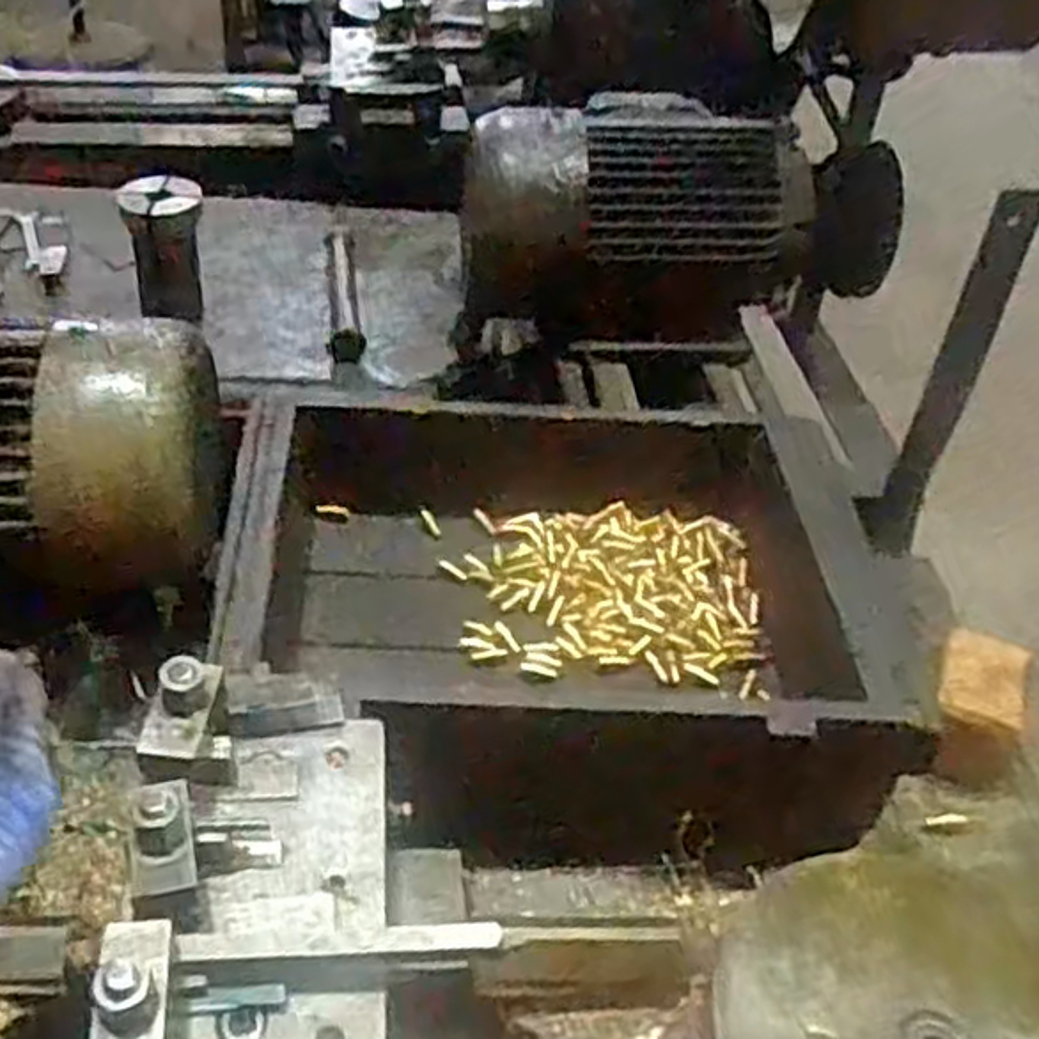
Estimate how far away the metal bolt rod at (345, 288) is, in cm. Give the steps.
Edges: (345, 229), (347, 365)
Actual size ≈ 11.9 cm
Size in the image = √((347 - 345)² + (365 - 229)²) = 136 px
Focal length ≈ 1150 px
Depth = focal length × actual size / size in the image = 1150 × 11.9 / 136 = 100.6 cm
